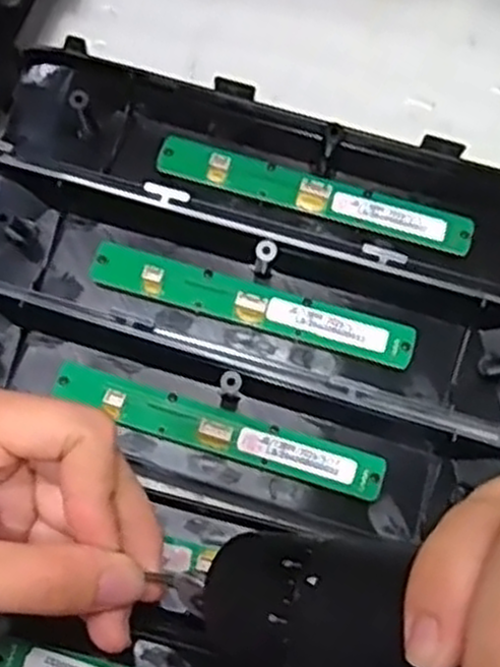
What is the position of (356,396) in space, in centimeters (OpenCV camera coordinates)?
(4.2, 2.5, 32.1)

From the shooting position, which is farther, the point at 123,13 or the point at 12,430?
the point at 123,13

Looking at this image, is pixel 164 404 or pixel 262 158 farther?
pixel 262 158

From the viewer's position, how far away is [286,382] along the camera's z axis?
32.4 centimetres

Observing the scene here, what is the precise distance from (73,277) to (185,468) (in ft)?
0.319

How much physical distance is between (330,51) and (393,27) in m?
0.033

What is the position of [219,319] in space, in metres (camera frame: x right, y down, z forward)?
(-0.013, -0.005, 0.345)

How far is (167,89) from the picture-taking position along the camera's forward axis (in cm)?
37.1

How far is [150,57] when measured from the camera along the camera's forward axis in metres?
0.392

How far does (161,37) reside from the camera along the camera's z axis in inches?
15.57

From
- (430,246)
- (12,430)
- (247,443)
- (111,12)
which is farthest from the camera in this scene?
(111,12)

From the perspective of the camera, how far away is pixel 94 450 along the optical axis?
0.231 meters

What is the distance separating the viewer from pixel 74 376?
1.080 ft

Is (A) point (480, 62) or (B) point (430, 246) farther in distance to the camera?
(A) point (480, 62)

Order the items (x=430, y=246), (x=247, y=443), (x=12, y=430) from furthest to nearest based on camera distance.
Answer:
1. (x=430, y=246)
2. (x=247, y=443)
3. (x=12, y=430)

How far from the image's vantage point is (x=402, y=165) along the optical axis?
1.204 ft

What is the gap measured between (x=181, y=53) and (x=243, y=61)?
29 millimetres

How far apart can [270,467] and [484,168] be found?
0.160 meters

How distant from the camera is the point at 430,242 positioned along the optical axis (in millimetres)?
360

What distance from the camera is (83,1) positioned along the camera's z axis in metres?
0.396

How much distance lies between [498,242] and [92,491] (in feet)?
0.719

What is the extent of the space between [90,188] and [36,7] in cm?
8.9

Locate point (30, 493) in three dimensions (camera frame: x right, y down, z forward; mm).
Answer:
(-72, 52, 255)
